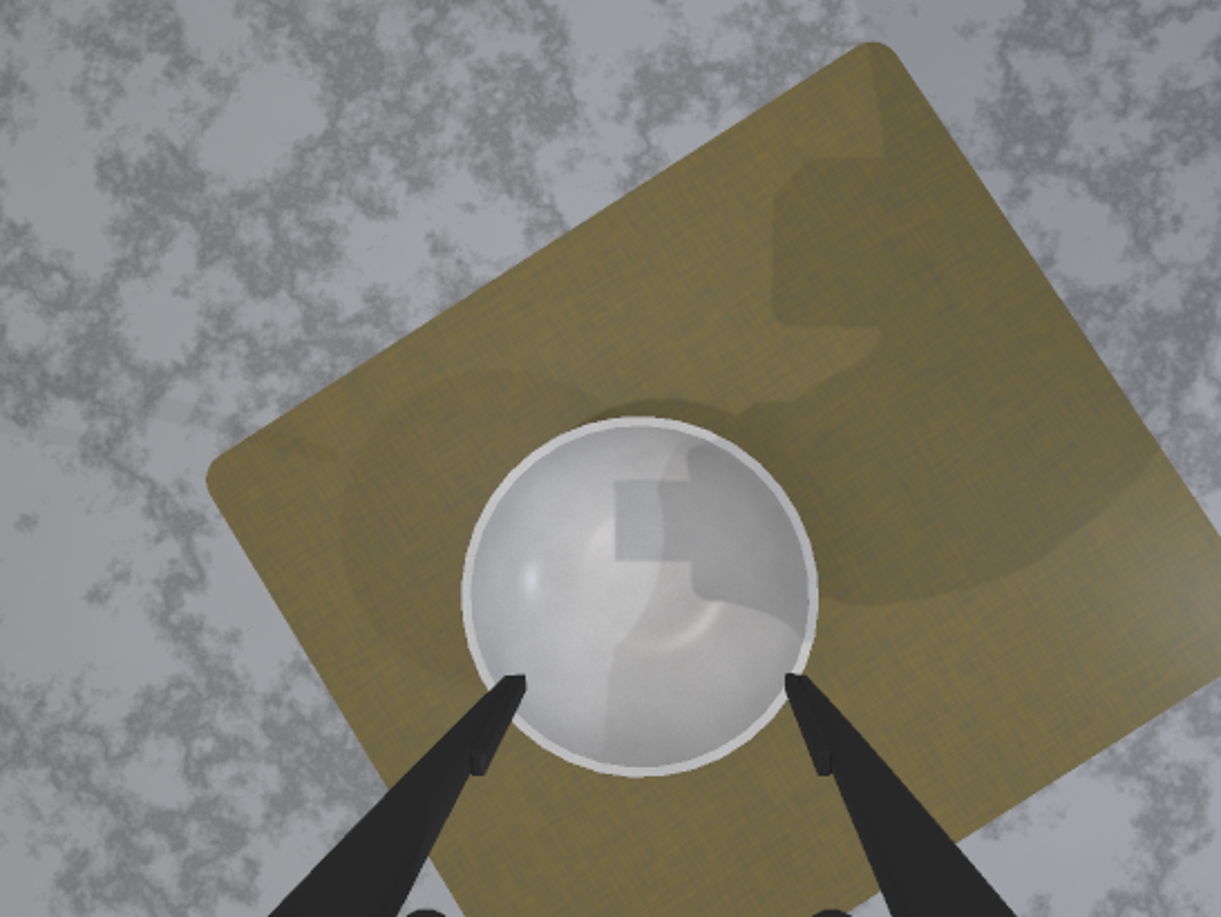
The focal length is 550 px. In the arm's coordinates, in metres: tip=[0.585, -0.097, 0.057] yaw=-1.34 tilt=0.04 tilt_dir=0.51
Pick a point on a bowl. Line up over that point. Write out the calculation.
Bowl: pixel (640, 596)
Where the gripper would land: (664, 576)
Error right in the image ≈ -0.009 m
Error up in the image ≈ -0.007 m
Image right, in the arm's axes = (cos(yaw), sin(yaw)) = (cos(-1.34), sin(-1.34)) = (0.229, -0.973)
Image up, in the arm's axes = (-sin(yaw), cos(yaw)) = (0.973, 0.229)
Move = error right × image right + error up × image up = -0.009 × (0.229, -0.973) + (-0.007) × (0.973, 0.229) = (-0.009, 0.007) m
New position = tip + move = (0.585, -0.097) + (-0.009, 0.007) = (0.576, -0.090) m
Length of the move = √((-0.009)² + 0.007²) = 0.011 m
Lined up already (within 0.02 m)? 0.011 < 0.02, so yes
